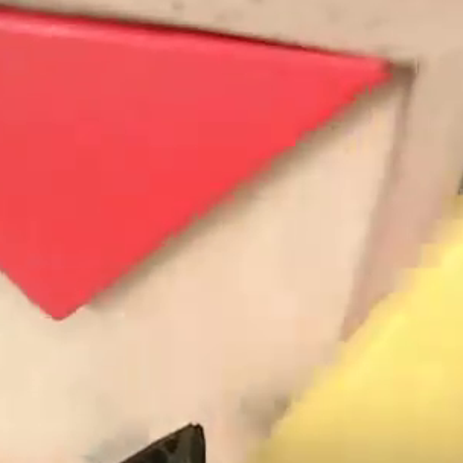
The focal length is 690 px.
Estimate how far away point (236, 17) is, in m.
0.103
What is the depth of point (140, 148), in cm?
11.4
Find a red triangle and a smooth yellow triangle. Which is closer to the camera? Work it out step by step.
Red triangle: pixel (69, 142), depth ≈ 11.5 cm
Smooth yellow triangle: pixel (424, 439), depth ≈ 13.5 cm
Depths: 11.5 < 13.5
Closer: red triangle
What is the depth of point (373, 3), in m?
0.100
